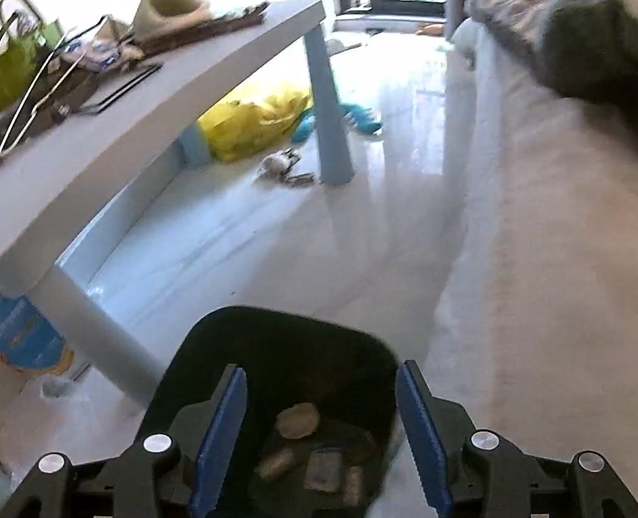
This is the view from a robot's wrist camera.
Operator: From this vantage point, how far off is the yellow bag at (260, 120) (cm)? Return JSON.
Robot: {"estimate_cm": 102.1}
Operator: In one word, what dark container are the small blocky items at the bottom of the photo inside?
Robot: Bin
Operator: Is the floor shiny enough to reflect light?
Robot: Yes, it is
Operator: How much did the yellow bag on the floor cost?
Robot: Can't tell from the photo
